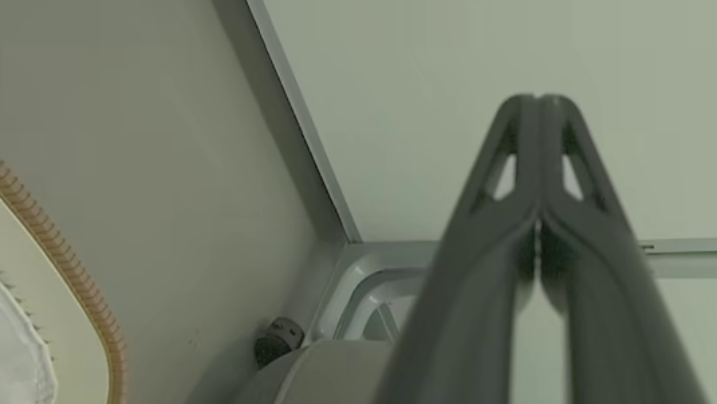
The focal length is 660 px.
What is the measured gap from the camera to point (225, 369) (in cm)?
87.6

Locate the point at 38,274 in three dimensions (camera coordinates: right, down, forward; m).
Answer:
(-0.194, 0.041, 0.476)

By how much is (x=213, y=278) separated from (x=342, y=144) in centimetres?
21.7

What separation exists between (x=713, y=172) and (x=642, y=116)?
124 millimetres

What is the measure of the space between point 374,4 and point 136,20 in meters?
0.241

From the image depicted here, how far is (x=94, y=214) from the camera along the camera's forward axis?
68.5 cm

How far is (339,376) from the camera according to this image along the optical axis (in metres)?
0.763

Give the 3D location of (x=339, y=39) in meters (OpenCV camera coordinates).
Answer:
(-0.022, -0.188, 0.771)

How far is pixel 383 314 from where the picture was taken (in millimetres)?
1079

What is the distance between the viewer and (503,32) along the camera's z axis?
69.4cm

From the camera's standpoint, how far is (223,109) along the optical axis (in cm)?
84.8

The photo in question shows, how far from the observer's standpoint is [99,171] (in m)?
0.686

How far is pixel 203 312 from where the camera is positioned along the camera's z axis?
32.81 inches

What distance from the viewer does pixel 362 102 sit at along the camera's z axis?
2.714 feet

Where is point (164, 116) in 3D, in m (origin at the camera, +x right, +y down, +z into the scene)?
(-0.201, -0.094, 0.757)

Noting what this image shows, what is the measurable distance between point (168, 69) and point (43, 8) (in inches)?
6.35

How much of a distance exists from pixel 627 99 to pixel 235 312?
53.9 centimetres
